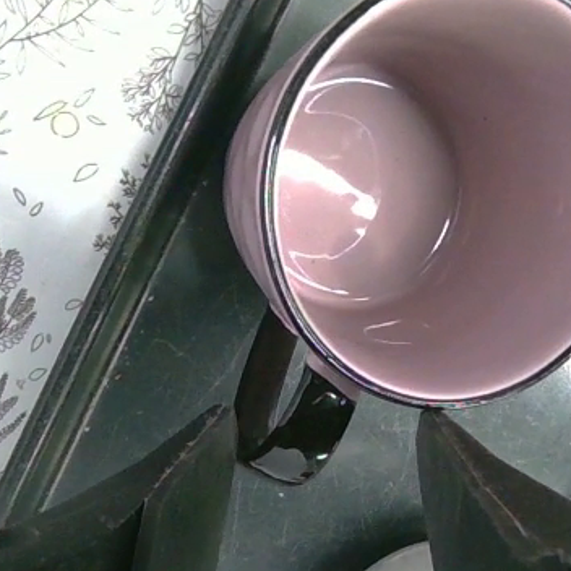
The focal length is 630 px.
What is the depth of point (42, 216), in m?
0.184
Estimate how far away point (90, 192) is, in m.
0.186
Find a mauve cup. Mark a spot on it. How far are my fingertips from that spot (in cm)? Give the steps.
Where the fingertips would meet: pixel (323, 416), depth ≈ 14.9 cm
Mauve cup: pixel (438, 179), depth ≈ 18.8 cm
Ahead = object depth - fingertip depth = 18.8 - 14.9 = 3.9 cm
Right of the fingertips ≈ 3.3 cm
Down from the fingertips ≈ -6.6 cm
Distance = sqrt(ahead^2 + right^2 + down^2) = sqrt(3.9^2 + 3.3^2 + (-6.6)^2) = 8.3 cm
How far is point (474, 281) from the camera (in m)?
0.174
